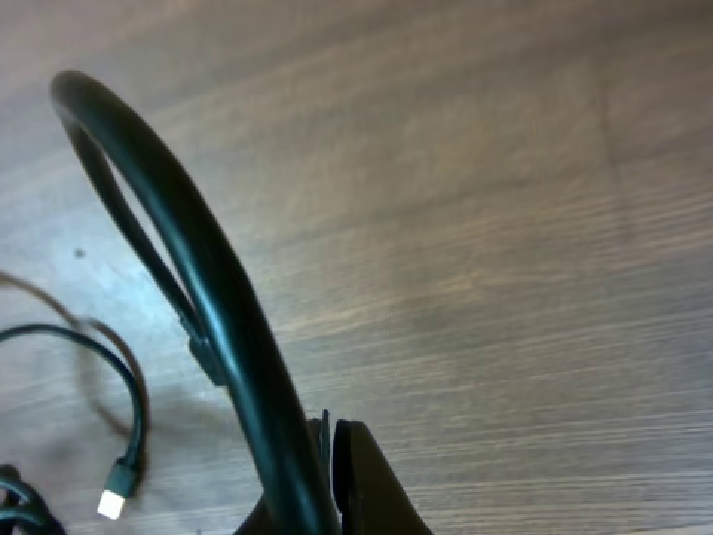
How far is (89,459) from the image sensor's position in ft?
0.937

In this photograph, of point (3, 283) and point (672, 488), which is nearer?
point (672, 488)

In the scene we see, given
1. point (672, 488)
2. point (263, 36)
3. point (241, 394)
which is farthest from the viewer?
point (263, 36)

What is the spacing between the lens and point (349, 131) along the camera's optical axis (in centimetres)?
25.8

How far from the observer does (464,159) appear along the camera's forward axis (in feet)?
0.803

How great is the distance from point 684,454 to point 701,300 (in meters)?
0.069

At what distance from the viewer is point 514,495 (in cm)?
23.4

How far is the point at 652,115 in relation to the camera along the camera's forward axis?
8.94 inches

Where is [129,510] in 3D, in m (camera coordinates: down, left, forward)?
(0.144, 0.135, 0.279)

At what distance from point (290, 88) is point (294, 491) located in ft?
0.816

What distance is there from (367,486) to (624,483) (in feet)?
0.692

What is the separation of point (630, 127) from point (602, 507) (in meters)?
0.177

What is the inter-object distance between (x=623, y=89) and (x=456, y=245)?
0.347 feet

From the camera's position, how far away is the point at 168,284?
0.867ft

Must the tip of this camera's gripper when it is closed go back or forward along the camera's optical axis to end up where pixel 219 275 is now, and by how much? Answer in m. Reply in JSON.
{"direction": "back", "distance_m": 0.039}

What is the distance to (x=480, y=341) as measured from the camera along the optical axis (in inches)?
9.44

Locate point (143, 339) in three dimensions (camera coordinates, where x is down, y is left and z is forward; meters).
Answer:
(0.043, 0.127, 0.280)

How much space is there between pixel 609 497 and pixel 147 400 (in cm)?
24.7

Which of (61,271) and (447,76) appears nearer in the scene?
(447,76)

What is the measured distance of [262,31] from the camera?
27.2 centimetres

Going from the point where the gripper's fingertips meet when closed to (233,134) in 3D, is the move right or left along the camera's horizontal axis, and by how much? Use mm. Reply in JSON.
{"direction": "left", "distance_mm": 66}

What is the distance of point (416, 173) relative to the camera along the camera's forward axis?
9.82 inches

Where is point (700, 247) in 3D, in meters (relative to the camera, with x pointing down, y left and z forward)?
(-0.009, -0.154, 0.221)

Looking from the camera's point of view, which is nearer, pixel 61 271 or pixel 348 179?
pixel 348 179

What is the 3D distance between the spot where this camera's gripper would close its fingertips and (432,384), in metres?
0.157

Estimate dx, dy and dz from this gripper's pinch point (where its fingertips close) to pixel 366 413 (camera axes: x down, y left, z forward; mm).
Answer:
(41, -9, 156)

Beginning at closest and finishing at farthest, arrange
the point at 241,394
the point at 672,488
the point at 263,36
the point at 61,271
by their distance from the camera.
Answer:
the point at 241,394 < the point at 672,488 < the point at 263,36 < the point at 61,271
